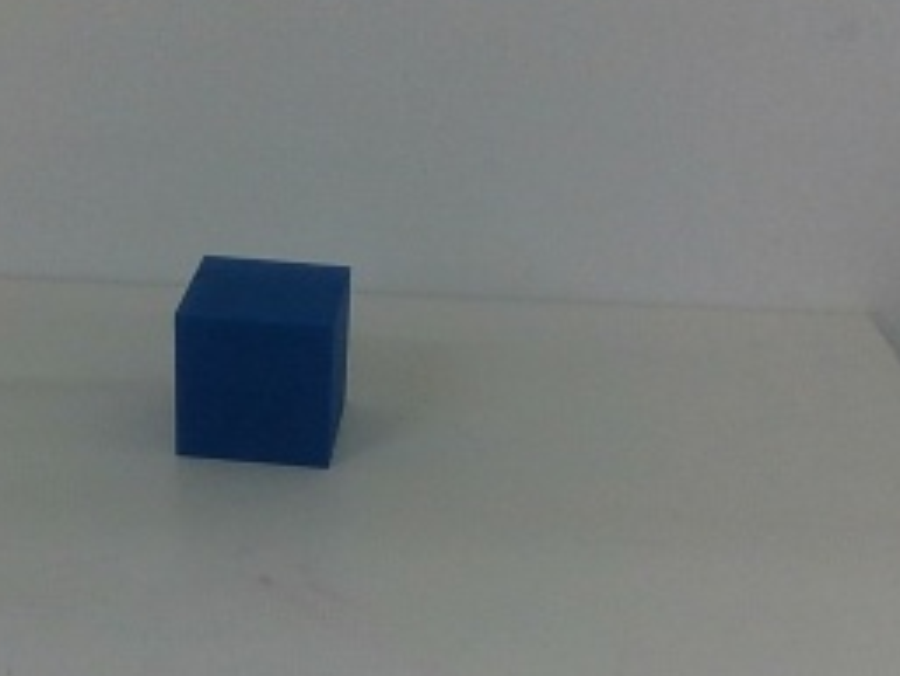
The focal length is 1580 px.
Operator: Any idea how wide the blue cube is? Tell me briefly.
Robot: About 5.3 cm.
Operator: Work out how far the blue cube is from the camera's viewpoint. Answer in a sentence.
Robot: It's about 48.9 cm away.
